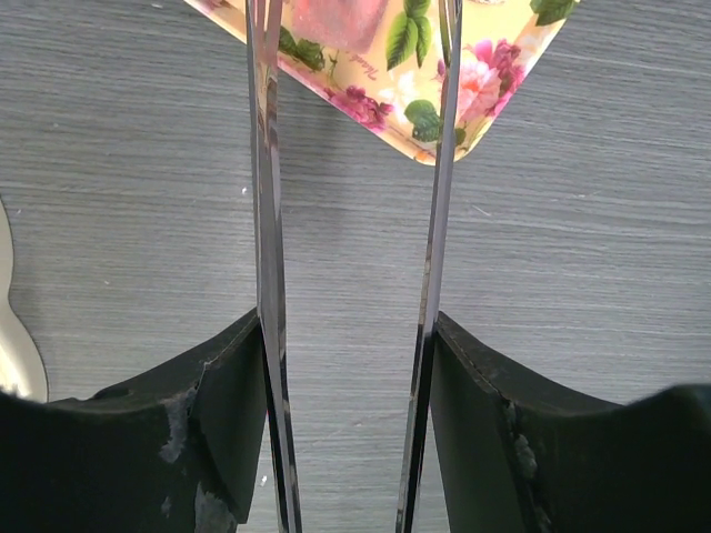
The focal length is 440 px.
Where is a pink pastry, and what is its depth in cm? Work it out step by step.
Position in the image: (344, 24)
Opposite edges: (291, 26), (377, 26)
Span in the image = 377 − 291 = 86 px
Physical span ≈ 4.0 cm
Distance from the camera = focal length × physical span ÷ span in the image = 440 × 4.0 ÷ 86 = 20.5 cm
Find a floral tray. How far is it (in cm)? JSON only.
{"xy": [386, 86], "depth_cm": 21.5}
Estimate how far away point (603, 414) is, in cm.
4.2
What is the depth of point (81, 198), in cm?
21.9
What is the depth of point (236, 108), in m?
0.21
